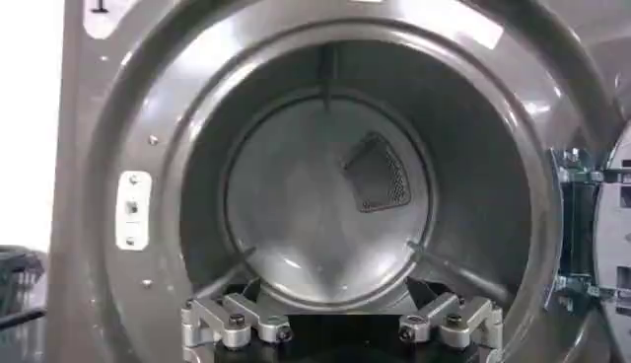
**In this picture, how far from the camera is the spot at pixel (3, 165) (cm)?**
Roughly 9.9 cm from the viewpoint.

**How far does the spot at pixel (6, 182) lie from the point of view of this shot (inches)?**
Looks like 3.9 in.

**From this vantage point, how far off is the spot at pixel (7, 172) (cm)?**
Close to 10.0 cm.

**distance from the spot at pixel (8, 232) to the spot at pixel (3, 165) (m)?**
approx 0.021 m

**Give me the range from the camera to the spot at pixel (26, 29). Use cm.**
It's roughly 9.6 cm from the lens.

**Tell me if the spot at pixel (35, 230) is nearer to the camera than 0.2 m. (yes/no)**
Yes.

